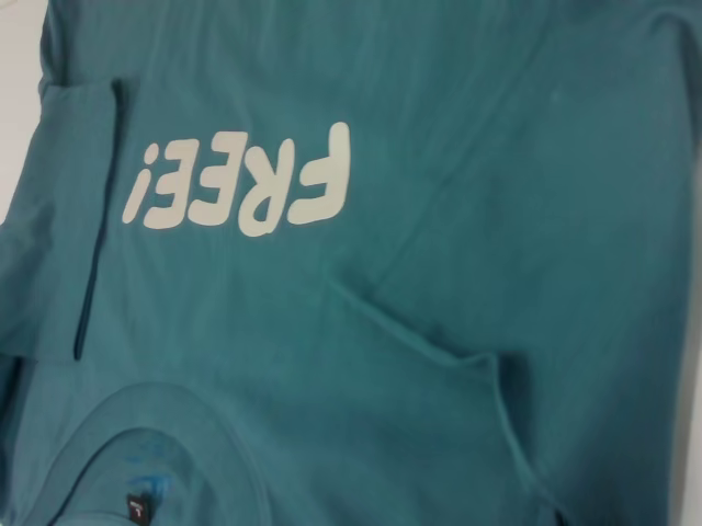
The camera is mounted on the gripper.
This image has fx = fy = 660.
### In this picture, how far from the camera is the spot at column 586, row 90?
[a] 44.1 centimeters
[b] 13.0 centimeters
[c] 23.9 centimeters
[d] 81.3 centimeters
[c] 23.9 centimeters

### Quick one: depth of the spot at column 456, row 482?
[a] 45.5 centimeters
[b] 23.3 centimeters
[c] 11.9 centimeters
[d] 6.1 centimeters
[b] 23.3 centimeters

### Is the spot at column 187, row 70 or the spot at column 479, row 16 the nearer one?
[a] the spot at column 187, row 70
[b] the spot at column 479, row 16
[b] the spot at column 479, row 16

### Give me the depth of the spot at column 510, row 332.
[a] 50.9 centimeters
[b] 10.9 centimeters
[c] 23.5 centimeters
[c] 23.5 centimeters

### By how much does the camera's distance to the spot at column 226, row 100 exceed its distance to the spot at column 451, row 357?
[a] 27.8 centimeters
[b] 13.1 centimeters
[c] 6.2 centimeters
[b] 13.1 centimeters

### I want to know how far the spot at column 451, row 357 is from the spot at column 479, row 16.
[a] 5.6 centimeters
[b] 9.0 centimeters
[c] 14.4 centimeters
[c] 14.4 centimeters

